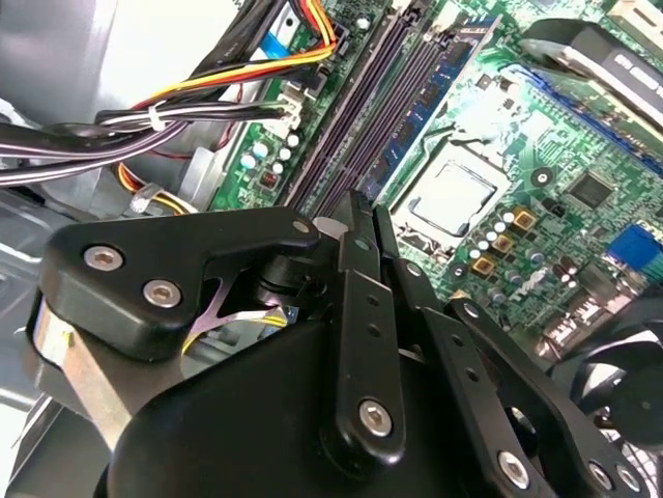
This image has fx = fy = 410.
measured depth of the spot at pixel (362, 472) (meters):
0.061
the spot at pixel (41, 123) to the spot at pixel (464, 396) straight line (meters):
0.275
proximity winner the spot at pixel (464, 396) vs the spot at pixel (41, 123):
spot at pixel (464, 396)
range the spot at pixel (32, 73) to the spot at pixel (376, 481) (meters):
0.274
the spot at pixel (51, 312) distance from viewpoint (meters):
0.073
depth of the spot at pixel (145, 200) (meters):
0.213
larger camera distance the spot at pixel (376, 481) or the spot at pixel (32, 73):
spot at pixel (32, 73)
